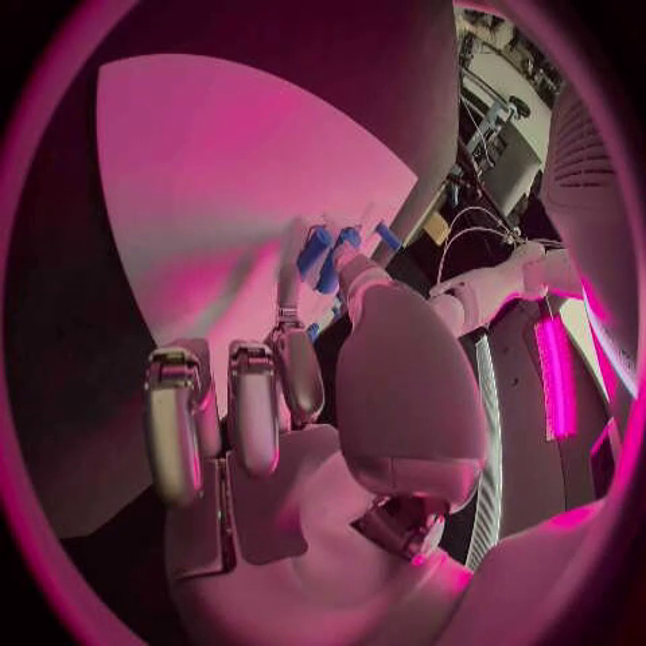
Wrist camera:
Prompt: So how far away from us is the spot at (312, 292) in this picture, in centimetres? A rough figure will do. Use a full sentence.
Response: The spot at (312, 292) appears at a camera distance of 25 cm.

Prompt: Say the depth of the spot at (339, 154). Answer in centimetres. A rough figure will do. Use a full sentence.
Response: From the lens, the spot at (339, 154) is about 11 cm away.

Prompt: Next, the distance between the spot at (224, 172) and the spot at (339, 154). Answer in centimetres. A rough figure will do. Use a full sentence.
Response: The spot at (339, 154) lies at a distance from the spot at (224, 172) of about 8 cm.

Prompt: Camera distance of the spot at (421, 152), in centimetres? A rough figure will do. Use a full sentence.
Response: In this image, the depth of the spot at (421, 152) is roughly 21 cm.

Prompt: What's the range from the camera to the spot at (432, 228), in centimetres? A rough figure will do. Use a full sentence.
Response: From the viewpoint of this photo, the spot at (432, 228) is 160 cm away.

Prompt: Give the depth of the spot at (183, 199) relative to the camera. Answer in centimetres. A rough figure will do. Use a full sentence.
Response: The distance from the camera to the spot at (183, 199) is 6 cm.

